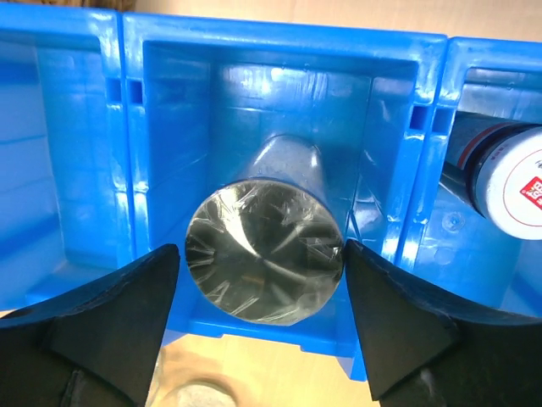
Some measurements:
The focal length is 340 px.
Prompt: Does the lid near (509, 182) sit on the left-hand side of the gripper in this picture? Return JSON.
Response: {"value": false}

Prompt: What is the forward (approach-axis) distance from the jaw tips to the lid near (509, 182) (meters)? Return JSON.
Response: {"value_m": 0.041}

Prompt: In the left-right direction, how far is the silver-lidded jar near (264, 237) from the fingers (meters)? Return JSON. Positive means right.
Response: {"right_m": 0.002}

